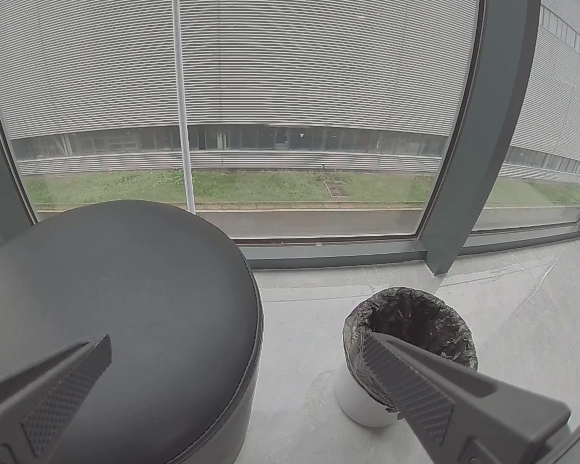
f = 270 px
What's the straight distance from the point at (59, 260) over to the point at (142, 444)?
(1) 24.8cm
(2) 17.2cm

(2)

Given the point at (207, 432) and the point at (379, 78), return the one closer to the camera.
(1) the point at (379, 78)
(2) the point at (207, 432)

(2)

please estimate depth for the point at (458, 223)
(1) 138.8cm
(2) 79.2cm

(2)

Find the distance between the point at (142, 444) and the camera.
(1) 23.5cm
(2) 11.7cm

(2)

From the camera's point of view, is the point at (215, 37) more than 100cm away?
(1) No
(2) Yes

(1)

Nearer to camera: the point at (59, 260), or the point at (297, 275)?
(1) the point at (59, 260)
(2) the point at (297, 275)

(1)

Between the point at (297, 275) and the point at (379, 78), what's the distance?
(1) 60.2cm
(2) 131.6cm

(1)

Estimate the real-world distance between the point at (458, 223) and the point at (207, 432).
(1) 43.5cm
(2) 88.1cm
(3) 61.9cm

(2)

